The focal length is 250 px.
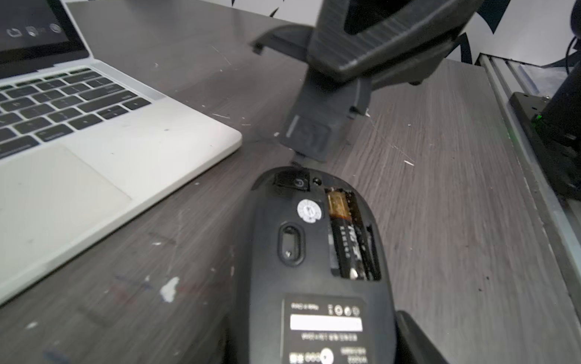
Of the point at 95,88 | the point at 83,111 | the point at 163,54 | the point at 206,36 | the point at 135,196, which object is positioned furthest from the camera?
the point at 206,36

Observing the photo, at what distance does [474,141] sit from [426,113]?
0.052 metres

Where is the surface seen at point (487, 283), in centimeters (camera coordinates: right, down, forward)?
(10.1, 4.8, 11.9)

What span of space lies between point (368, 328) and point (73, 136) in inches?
7.85

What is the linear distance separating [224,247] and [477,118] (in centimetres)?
27.2

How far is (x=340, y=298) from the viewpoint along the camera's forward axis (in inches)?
3.03

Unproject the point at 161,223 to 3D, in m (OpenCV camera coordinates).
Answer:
(-0.066, 0.020, 0.134)

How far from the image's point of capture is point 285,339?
6.8cm

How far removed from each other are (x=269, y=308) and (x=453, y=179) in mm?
166

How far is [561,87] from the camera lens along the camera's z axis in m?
0.225

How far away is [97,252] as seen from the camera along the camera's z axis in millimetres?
122

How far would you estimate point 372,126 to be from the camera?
21.7 cm

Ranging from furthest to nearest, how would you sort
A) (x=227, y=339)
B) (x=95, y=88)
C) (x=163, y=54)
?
(x=163, y=54) → (x=95, y=88) → (x=227, y=339)

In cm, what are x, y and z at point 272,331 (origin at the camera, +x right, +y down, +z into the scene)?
(-0.5, 3.8, 6.9)

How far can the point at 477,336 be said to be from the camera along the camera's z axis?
0.101m

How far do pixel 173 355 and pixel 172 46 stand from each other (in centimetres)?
31.7

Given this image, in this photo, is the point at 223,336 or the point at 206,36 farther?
the point at 206,36

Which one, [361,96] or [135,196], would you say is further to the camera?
[135,196]

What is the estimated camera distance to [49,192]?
5.40 inches

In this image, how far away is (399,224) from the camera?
0.142 meters

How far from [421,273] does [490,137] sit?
179 mm

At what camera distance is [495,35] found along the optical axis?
0.450 metres

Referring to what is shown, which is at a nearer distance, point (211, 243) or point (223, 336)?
point (223, 336)
